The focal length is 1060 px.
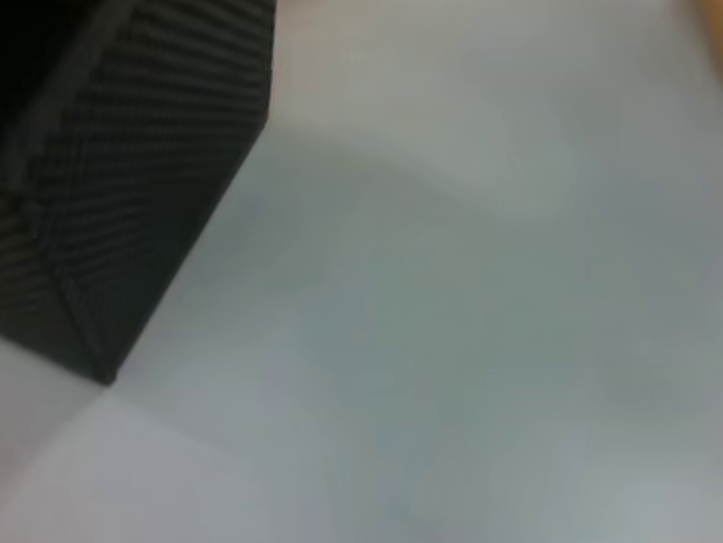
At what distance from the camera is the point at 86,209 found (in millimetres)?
151

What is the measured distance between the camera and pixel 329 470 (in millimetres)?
217

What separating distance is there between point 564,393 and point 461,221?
44 mm

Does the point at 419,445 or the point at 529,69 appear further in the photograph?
the point at 529,69

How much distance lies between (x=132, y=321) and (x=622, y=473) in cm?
10.5

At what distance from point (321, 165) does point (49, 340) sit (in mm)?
74

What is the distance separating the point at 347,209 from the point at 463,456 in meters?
0.059

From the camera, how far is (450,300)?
0.231 metres

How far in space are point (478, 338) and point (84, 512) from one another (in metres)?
0.088

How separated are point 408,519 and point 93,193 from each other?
10.0cm

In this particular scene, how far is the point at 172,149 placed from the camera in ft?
0.585

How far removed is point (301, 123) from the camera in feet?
0.793

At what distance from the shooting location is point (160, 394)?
218 mm

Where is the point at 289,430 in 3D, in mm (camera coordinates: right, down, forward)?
(-15, 33, 218)

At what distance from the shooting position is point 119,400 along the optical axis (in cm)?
21.7

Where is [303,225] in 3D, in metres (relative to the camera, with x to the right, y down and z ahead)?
(-0.013, -0.010, 0.234)

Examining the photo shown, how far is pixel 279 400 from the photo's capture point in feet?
0.723

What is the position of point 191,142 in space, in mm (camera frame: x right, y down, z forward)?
(-30, -23, 189)

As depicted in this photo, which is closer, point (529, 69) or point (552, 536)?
point (552, 536)

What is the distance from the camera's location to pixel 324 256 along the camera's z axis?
23.2cm

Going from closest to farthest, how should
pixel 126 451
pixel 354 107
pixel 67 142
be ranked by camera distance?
pixel 67 142
pixel 126 451
pixel 354 107

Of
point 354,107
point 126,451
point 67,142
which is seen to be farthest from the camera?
point 354,107
